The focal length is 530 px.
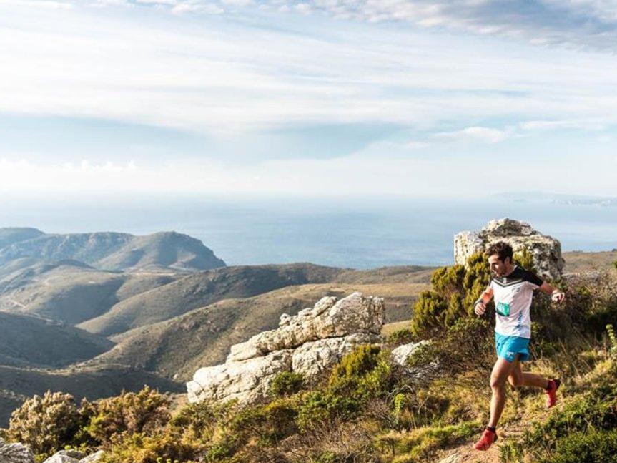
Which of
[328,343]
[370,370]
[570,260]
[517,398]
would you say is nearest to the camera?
[517,398]

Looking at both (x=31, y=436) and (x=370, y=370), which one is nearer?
(x=370, y=370)

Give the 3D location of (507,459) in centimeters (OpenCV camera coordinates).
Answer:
(199, 228, 514)

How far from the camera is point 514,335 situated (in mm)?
5380

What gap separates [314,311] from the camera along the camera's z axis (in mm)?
17148

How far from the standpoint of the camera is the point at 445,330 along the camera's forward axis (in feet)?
34.8

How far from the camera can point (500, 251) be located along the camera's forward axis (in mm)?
5546

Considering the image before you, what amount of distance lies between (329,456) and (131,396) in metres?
8.82

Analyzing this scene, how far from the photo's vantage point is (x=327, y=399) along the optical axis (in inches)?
331

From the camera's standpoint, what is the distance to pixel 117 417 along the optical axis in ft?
43.1

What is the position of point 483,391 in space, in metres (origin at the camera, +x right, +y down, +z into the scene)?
(2.54, 2.31, 7.49)

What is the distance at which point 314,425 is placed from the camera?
792 cm

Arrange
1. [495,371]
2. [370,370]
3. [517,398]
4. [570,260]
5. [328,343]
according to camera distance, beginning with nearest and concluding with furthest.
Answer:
1. [495,371]
2. [517,398]
3. [370,370]
4. [328,343]
5. [570,260]

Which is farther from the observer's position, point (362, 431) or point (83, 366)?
point (83, 366)

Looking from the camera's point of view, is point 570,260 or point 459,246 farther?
point 570,260

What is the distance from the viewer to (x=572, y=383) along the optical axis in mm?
6607

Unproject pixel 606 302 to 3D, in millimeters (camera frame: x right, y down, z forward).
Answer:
(5231, 1248, 8881)

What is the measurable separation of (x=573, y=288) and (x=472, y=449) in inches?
220

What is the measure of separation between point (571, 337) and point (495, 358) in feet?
4.68

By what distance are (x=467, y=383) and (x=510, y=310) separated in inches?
111

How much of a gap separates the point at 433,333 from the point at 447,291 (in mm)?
1146

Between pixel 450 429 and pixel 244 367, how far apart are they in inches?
367

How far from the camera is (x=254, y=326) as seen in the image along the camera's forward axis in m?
79.8
